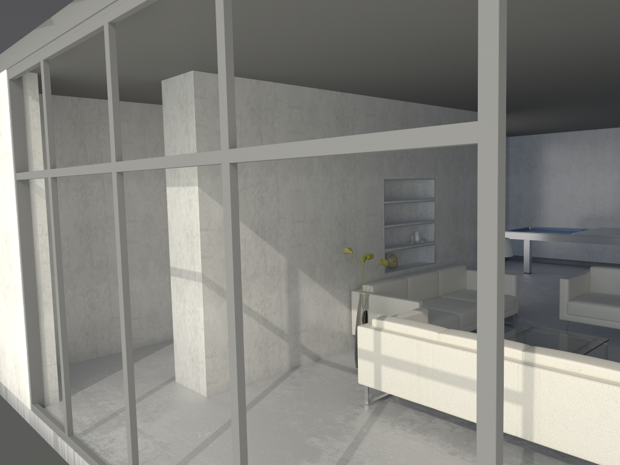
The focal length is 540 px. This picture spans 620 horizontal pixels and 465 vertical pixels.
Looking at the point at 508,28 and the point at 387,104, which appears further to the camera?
the point at 387,104

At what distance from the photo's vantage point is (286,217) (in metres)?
4.68

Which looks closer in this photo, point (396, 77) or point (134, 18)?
point (134, 18)

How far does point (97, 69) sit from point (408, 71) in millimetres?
2325

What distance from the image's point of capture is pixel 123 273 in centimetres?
267

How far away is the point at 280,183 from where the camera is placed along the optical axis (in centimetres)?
462

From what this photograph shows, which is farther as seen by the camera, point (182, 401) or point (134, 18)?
point (182, 401)

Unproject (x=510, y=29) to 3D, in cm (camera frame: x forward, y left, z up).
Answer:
(310, -116, 117)

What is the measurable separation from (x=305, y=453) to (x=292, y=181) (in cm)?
229

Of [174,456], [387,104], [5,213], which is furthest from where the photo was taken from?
[387,104]

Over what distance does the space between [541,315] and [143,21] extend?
558cm

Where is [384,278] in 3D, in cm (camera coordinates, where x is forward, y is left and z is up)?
(565, -79, -48)

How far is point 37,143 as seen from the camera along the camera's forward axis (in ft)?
13.0

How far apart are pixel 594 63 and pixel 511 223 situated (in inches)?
281

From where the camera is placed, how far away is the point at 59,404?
413 cm

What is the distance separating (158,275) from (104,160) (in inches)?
51.2

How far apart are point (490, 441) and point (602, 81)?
4.60m

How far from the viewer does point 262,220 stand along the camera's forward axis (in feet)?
14.8

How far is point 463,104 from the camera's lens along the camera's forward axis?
6073mm

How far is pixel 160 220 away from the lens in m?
5.64

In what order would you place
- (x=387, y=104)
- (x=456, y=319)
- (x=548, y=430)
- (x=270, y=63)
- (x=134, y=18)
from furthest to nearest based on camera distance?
(x=387, y=104)
(x=456, y=319)
(x=270, y=63)
(x=548, y=430)
(x=134, y=18)

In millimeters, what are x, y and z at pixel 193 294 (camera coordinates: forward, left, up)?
(4229, 918, -489)

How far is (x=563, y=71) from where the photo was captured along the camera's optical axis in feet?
14.2
